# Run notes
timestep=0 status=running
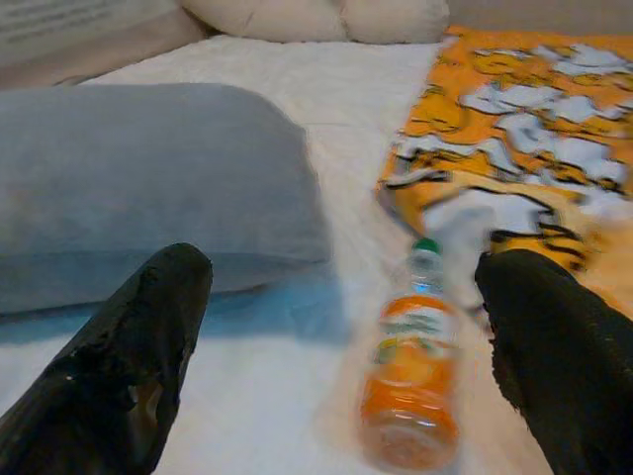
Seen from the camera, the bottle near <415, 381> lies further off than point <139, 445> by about 172 mm.
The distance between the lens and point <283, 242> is 269 mm.
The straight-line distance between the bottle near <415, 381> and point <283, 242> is 118 mm.
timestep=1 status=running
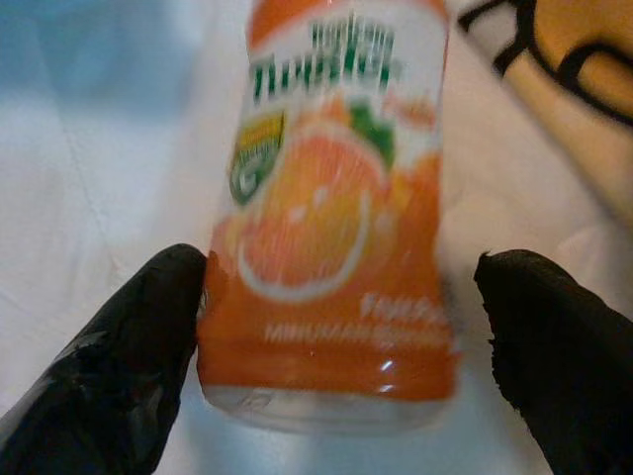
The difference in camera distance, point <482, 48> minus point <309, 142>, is 55 mm.
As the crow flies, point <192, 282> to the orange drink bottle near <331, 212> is 34 mm.
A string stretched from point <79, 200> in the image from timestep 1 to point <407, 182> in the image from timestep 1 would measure 102 mm.
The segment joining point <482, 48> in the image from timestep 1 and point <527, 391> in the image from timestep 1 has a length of 113 mm.
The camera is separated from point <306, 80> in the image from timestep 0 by 829 mm.
